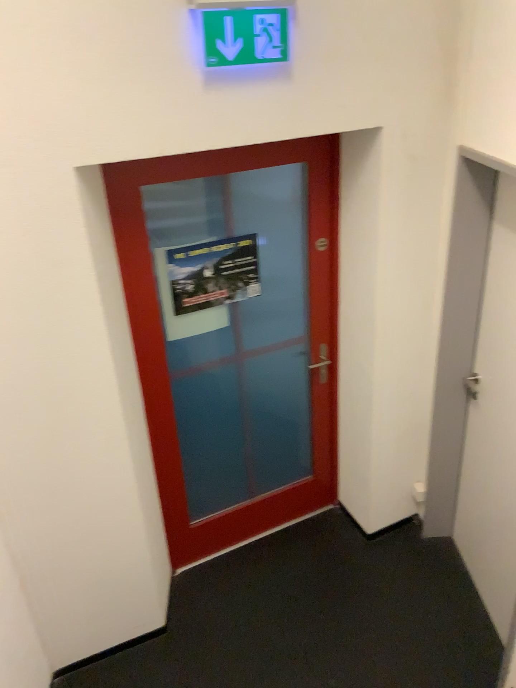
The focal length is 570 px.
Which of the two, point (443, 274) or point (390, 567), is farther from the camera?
point (390, 567)

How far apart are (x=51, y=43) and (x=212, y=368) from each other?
1526mm

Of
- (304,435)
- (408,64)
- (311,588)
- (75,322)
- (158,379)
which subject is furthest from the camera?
(304,435)

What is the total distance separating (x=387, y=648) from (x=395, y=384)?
3.85 feet

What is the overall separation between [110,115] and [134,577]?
188cm

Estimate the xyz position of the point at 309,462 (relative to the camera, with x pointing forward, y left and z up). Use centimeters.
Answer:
(320, -29, -71)

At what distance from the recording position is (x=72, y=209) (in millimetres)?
1790

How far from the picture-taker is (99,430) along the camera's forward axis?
7.00 ft

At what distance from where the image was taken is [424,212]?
2.45 metres

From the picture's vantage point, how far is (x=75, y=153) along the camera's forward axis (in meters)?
1.72

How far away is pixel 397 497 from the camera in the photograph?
305cm

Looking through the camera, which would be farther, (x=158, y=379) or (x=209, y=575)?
(x=209, y=575)

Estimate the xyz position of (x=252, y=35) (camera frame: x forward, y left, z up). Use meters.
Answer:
(1.82, 0.01, 0.96)

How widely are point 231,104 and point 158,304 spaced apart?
0.88 meters

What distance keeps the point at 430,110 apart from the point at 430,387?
1.26m

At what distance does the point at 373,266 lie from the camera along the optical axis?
2439 millimetres

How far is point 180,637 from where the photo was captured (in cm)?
262

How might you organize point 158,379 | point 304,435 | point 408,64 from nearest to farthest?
point 408,64, point 158,379, point 304,435

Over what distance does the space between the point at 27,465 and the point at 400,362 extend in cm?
171

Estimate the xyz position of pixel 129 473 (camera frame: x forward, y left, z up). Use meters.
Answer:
(2.29, 0.51, -0.55)

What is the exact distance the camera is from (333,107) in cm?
206

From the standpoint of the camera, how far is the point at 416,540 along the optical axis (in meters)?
3.05

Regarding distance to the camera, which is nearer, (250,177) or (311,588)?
(250,177)
